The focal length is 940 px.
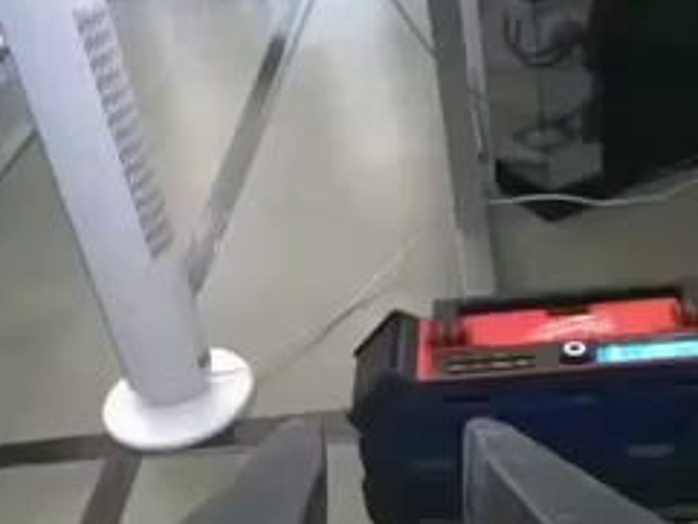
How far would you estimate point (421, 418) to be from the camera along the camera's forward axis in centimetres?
109.0

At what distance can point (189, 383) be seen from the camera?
1.738 meters

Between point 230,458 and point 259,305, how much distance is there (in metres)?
0.493

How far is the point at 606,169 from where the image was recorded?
2.160 metres

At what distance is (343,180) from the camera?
8.254 feet

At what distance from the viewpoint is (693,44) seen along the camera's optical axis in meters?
2.104

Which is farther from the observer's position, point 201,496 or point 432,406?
point 201,496

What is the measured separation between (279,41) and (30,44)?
2361mm

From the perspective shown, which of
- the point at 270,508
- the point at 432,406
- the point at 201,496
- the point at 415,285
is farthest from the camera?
the point at 415,285

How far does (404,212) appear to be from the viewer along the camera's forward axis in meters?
2.310

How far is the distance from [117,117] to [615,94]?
3.712ft

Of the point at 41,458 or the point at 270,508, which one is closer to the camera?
the point at 270,508

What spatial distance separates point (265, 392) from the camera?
1.804 metres

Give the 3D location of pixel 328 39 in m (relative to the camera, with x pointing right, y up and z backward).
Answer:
(-0.083, 0.845, -3.600)

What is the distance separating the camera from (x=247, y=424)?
172.3 centimetres

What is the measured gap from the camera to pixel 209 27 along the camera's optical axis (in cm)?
402.8

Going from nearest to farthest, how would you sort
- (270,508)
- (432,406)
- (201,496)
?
1. (270,508)
2. (432,406)
3. (201,496)

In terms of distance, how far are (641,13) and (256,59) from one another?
183.7cm

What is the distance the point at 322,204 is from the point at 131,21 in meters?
2.346

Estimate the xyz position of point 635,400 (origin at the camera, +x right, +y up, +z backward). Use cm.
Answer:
(32.1, -15.7, -106.2)

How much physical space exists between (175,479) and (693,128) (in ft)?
4.664

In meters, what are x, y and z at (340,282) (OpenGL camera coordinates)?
(-0.023, -0.046, -2.086)
